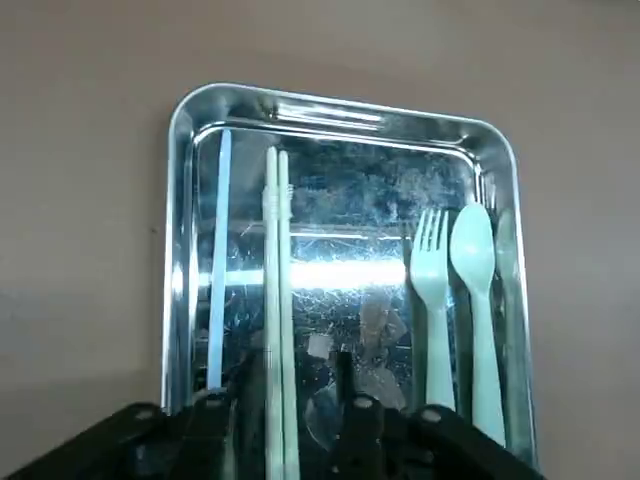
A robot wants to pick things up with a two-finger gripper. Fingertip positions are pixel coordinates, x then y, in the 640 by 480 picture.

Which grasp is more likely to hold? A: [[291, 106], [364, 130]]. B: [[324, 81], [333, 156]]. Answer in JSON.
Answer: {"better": "B", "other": "too_narrow"}

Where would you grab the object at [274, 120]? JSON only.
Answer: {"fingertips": [[356, 96], [359, 149]]}

